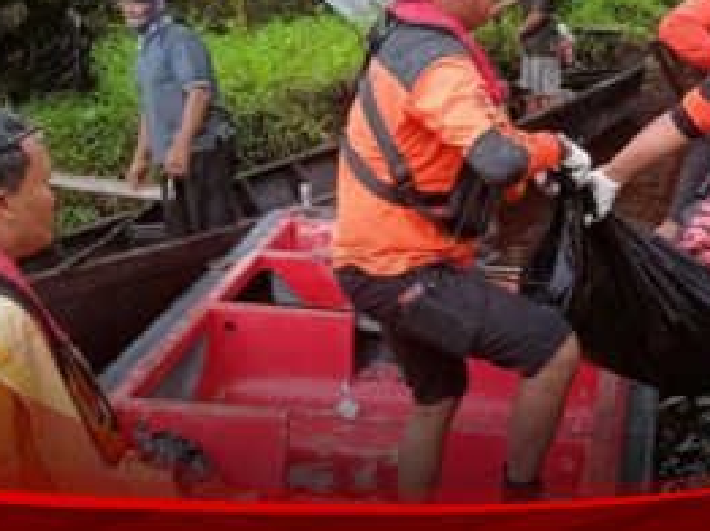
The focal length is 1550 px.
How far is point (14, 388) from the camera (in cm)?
351.7
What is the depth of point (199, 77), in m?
3.661
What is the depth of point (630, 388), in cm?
459.1
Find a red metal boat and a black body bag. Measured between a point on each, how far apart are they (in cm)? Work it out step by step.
Red metal boat: pixel (342, 388), depth ~ 451.7 cm
Black body bag: pixel (640, 302), depth ~ 437.3 cm
Offset across the image ~ 90.6 cm
Depth offset = 451.7 - 437.3 = 14.4 cm
Straight-line distance = sqrt(offset across the image**2 + depth offset**2) = sqrt(90.6**2 + 14.4**2) = 91.7 cm
